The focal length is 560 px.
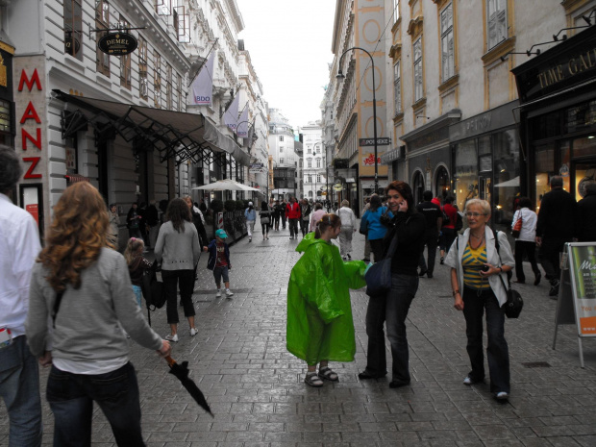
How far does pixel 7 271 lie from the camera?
291cm

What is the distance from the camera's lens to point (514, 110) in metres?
13.4

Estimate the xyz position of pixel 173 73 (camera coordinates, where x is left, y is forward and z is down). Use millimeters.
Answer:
(6198, 27703, -7466)

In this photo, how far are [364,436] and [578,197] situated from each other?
9441 millimetres

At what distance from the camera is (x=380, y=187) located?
3794cm

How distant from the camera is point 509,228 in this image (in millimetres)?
14648

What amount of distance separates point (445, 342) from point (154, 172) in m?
20.1

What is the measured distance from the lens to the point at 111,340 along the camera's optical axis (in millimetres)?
2744

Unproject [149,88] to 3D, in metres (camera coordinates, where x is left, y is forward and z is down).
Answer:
(6.13, 22.95, -5.55)

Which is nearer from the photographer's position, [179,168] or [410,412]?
[410,412]

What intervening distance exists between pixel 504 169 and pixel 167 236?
10.8 metres

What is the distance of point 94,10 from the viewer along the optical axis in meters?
16.7

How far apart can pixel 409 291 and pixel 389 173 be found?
2558cm

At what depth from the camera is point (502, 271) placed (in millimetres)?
4758

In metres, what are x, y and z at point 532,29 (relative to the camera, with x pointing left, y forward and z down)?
(-5.35, 12.72, -4.44)

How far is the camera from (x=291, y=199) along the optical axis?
1001 inches

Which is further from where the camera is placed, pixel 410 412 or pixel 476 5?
pixel 476 5

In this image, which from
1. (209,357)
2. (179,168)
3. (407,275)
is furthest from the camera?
(179,168)

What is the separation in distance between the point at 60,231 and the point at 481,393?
3.78 m

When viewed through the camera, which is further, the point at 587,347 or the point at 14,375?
the point at 587,347

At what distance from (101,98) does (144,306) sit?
9.94m

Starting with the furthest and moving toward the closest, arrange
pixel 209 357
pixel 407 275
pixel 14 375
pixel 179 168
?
pixel 179 168 → pixel 209 357 → pixel 407 275 → pixel 14 375

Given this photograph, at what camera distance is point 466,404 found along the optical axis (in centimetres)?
460
